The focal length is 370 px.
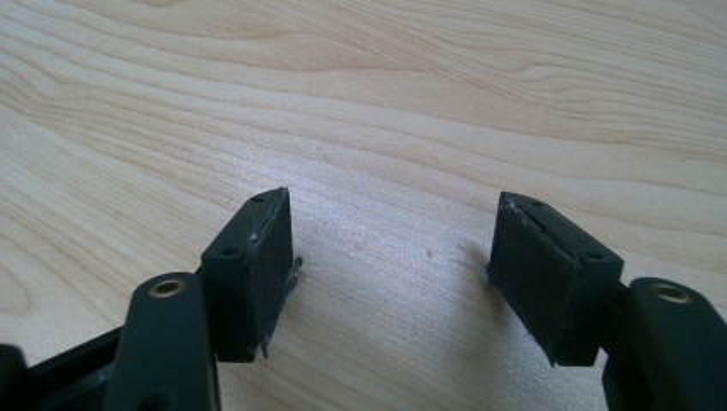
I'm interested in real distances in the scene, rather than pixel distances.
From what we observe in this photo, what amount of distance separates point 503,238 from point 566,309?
0.079 ft

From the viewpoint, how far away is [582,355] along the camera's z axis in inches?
2.80

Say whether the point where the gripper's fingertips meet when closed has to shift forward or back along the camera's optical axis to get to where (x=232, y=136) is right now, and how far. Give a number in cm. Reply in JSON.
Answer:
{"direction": "forward", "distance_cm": 1.9}

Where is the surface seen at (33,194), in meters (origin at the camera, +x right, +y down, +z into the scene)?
(-0.105, -0.003, 0.118)

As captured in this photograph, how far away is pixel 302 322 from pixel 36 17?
0.581 ft

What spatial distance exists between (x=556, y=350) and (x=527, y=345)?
3.1 centimetres

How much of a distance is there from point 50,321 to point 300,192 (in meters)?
0.076

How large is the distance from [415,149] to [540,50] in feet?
0.260

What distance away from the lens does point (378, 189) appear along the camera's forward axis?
4.82 inches

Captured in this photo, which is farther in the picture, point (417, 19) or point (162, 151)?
point (417, 19)

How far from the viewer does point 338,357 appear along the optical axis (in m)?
0.098

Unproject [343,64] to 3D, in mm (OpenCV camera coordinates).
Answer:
(-8, -57, 150)

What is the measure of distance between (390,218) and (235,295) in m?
0.061

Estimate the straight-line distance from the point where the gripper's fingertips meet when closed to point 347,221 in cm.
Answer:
1.4

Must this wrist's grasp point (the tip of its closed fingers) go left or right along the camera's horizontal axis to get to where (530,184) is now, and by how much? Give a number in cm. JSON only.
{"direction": "right", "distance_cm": 4.8}

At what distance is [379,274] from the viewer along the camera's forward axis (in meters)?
0.109

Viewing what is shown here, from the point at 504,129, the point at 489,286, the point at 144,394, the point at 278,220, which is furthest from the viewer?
the point at 504,129

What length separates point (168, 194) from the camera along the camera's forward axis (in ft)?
0.391

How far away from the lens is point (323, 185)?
0.122m

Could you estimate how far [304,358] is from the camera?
3.82 inches

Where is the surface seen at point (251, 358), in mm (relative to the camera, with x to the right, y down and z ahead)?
(-21, 29, 70)

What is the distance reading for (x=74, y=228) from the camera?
0.113 meters

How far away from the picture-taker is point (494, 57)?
15.5cm

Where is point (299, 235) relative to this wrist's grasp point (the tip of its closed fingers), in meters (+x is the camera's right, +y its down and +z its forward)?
(-0.028, 0.003, 0.001)

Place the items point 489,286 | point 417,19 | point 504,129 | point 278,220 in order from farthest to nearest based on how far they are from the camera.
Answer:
point 417,19, point 504,129, point 489,286, point 278,220

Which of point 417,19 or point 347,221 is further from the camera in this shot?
point 417,19

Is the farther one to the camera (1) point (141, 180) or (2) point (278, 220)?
(1) point (141, 180)
